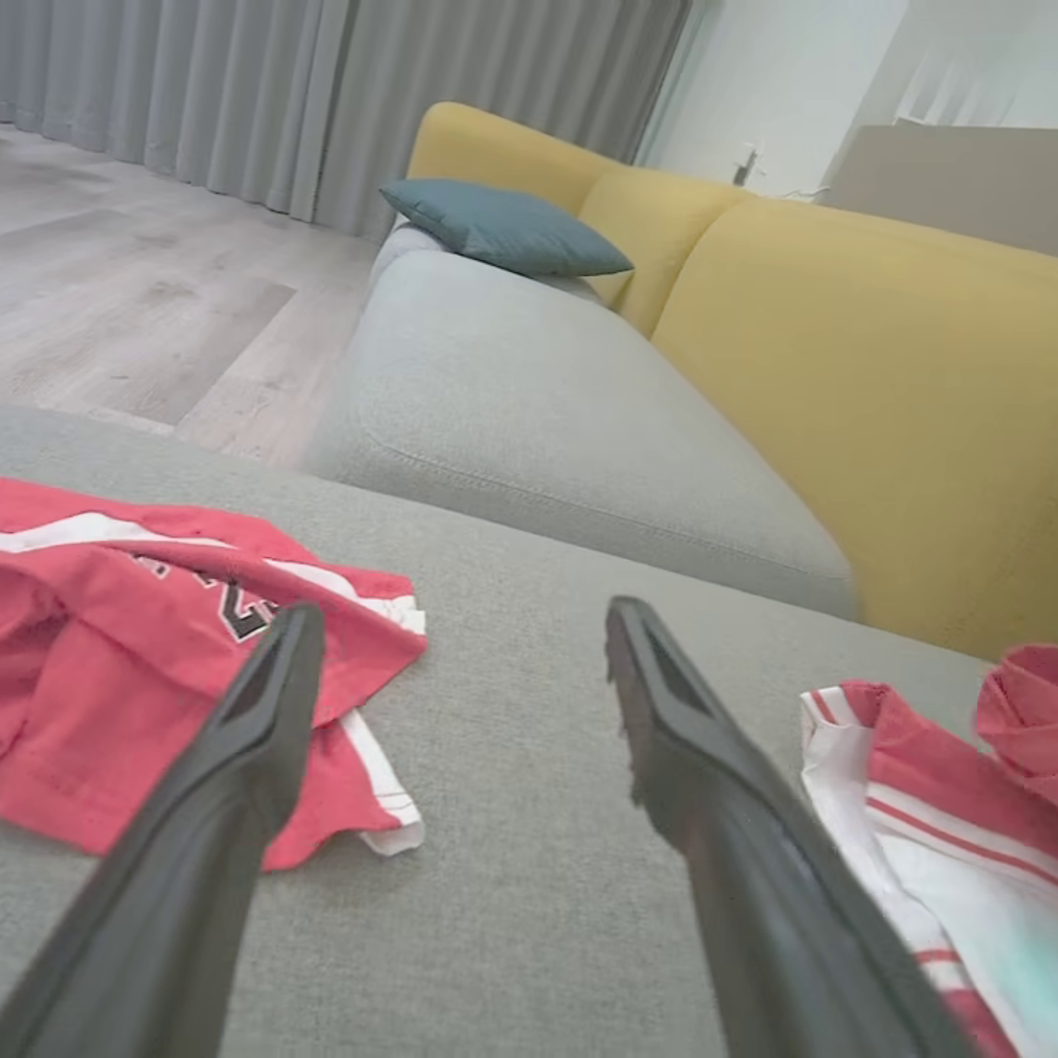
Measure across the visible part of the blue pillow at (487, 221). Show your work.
Actual size ~ 63.0 cm
Opposite edges: (383, 186), (628, 268)
Size in pixels = sqrt((628 - 383)**2 + (268 - 186)**2) = 258 px
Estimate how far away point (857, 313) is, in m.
0.919
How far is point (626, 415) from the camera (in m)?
0.793
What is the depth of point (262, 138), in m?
3.227
